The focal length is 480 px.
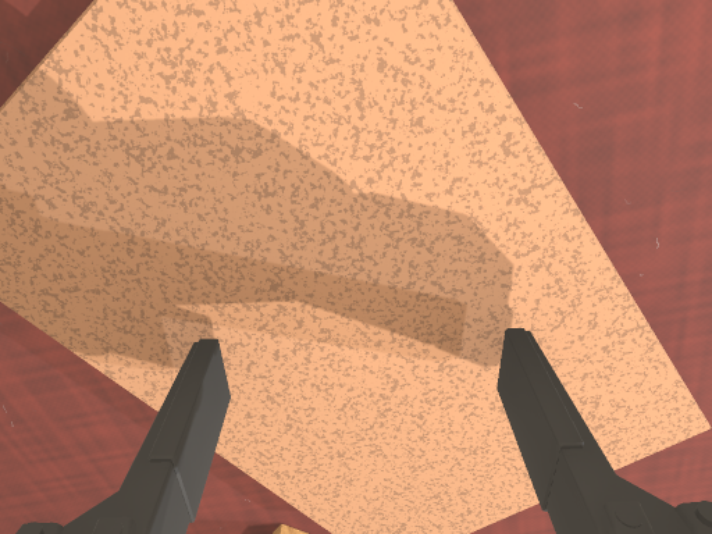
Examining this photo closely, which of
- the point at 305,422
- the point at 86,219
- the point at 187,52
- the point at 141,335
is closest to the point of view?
the point at 187,52

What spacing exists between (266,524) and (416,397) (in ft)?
0.451

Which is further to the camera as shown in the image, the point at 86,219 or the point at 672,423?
the point at 672,423

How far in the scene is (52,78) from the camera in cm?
11.3

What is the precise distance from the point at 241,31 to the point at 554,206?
90mm

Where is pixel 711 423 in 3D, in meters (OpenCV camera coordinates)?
(0.157, 0.069, 0.214)

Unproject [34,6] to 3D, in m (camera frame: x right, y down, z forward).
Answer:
(-0.086, -0.069, 0.129)

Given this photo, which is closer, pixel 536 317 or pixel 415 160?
pixel 415 160

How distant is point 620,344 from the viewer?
0.509 feet

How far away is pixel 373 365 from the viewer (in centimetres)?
15.8

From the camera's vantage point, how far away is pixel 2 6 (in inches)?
5.07

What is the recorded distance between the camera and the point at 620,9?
0.430 ft

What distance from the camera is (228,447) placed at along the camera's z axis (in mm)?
178

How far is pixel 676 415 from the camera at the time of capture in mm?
172

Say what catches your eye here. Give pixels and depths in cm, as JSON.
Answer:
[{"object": "box", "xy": [321, 249], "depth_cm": 13.6}]

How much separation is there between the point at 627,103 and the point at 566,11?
34 mm

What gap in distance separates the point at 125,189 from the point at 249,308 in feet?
0.155

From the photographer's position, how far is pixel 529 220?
0.435 ft
